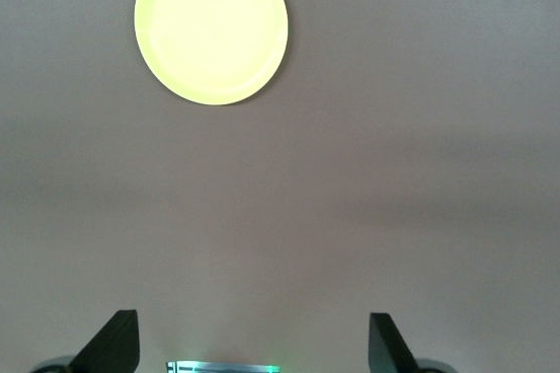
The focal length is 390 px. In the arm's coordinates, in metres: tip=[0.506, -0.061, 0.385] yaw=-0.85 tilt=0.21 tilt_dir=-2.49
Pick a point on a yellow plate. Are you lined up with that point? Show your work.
Yellow plate: at (211, 8)
Where the gripper would land: (277, 132)
Error right in the image ≈ -0.079 m
Error up in the image ≈ 0.156 m
Image right, in the arm's axes = (cos(yaw), sin(yaw)) = (cos(-0.85), sin(-0.85)) = (0.660, -0.751)
Image up, in the arm's axes = (-sin(yaw), cos(yaw)) = (0.751, 0.660)
Move = error right × image right + error up × image up = -0.079 × (0.660, -0.751) + 0.156 × (0.751, 0.660) = (0.065, 0.162) m
Target = tip + move = (0.506, -0.061) + (0.065, 0.162) = (0.571, 0.101) m
Length of the move = √(0.065² + 0.162²) = 0.175 m
Lined up (within 0.02 m)? 0.175 ≥ 0.02, so no
